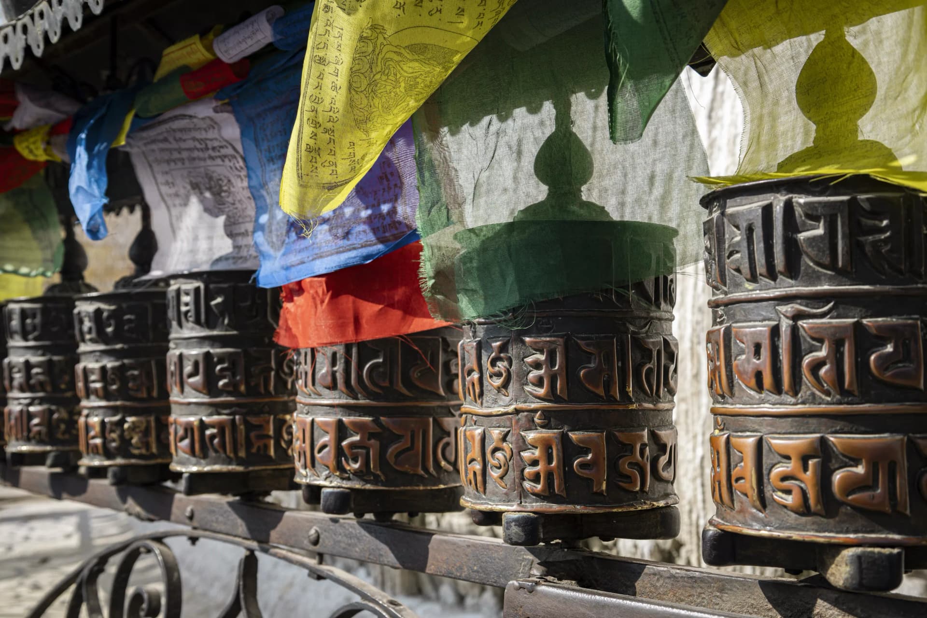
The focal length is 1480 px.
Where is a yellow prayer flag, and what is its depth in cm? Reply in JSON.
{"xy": [188, 53], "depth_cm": 176.9}
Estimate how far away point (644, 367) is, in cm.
142.5
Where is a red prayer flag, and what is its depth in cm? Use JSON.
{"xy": [356, 303], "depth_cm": 161.4}
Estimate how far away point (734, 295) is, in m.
1.249
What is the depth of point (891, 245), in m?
1.201
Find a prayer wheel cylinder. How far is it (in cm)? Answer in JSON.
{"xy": [573, 418], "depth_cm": 139.8}
